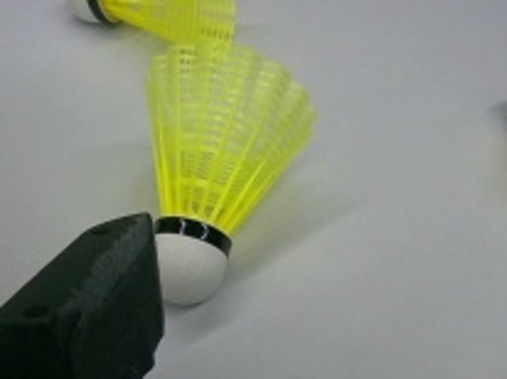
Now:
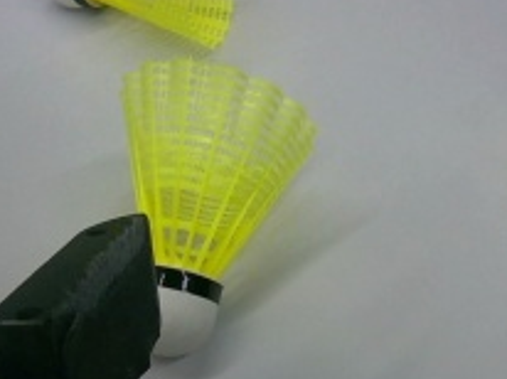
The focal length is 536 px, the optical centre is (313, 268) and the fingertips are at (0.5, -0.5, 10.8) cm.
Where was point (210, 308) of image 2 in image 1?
[221, 259]
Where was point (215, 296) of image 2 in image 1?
[225, 249]
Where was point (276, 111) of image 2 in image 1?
[285, 92]
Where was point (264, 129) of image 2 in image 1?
[274, 105]
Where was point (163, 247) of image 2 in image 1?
[181, 202]
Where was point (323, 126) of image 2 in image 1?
[322, 113]
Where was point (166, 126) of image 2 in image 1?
[189, 98]
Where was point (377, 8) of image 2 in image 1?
[361, 39]
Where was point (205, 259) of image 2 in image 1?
[218, 214]
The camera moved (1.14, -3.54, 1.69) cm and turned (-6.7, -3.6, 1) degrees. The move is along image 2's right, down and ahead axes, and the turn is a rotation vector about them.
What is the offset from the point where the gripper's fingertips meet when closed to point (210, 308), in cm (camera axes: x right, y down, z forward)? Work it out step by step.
Match in image 1: (221, 259)
Lens distortion: small
Without the rotation = (221, 259) rotated by (6.7, 3.6, -1) degrees = (254, 198)
Shift in y = 198 - 308 = -110 px
Pixels from centre = 198 - 268 = -70 px
Depth = (focal length * move down - pixels from centre * move ahead) / shift = (536 * (-3.54) - (-70) * 1.69) / (-110) = (-1897.44 - (-118.3)) / (-110) = -1779.14 / (-110) = 16.2 cm
Right of the camera = (x - centre x) * depth / focal length = (210 - 313) * 16.2 / 536 = -3.1 cm
Down from the camera = (y - centre y) * depth / focal length = (308 - 268) * 16.2 / 536 = 1.2 cm
From the fingertips = (right, down, depth) - fingertips = (-3.1, 1.2, 16.2) - (0.5, -0.5, 10.8) = (-3.6, 1.7, 5.4) cm
Between the fingers? no
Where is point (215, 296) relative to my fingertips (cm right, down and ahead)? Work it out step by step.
Match in image 1: (225, 249)
Lens distortion: small
Without the rotation = (225, 249) rotated by (6.7, 3.6, -1) degrees = (258, 187)
Shift in y = 187 - 296 = -109 px
Pixels from centre = 187 - 268 = -81 px
Depth = (focal length * move down - pixels from centre * move ahead) / shift = (536 * (-3.54) - (-81) * 1.69) / (-109) = (-1897.44 - (-136.89)) / (-109) = -1760.55 / (-109) = 16.2 cm
Right of the camera = (x - centre x) * depth / focal length = (215 - 313) * 16.2 / 536 = -3.0 cm
Down from the camera = (y - centre y) * depth / focal length = (296 - 268) * 16.2 / 536 = 0.8 cm
From the fingertips = (right, down, depth) - fingertips = (-3.0, 0.8, 16.2) - (0.5, -0.5, 10.8) = (-3.5, 1.3, 5.4) cm
Between the fingers? no
